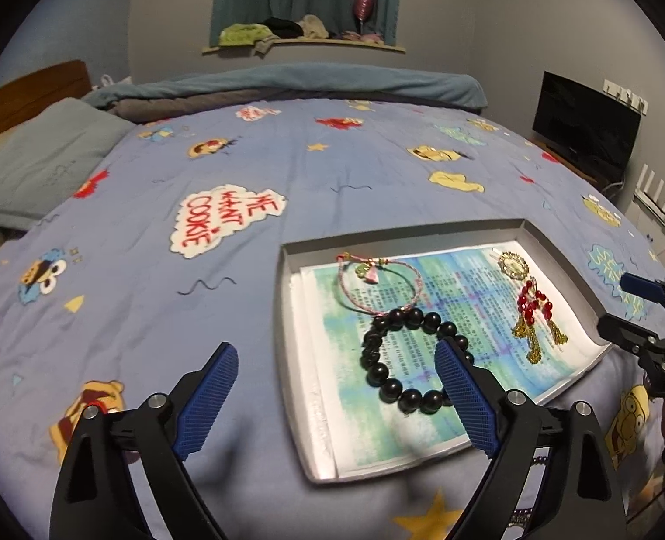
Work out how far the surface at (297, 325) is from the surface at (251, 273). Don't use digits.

Seven centimetres

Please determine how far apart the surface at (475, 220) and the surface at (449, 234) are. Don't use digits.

Four centimetres

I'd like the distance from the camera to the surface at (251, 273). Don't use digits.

Twenty-five centimetres

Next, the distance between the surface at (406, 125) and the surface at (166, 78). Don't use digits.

Two hundred one centimetres

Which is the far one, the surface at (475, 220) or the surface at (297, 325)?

The surface at (475, 220)

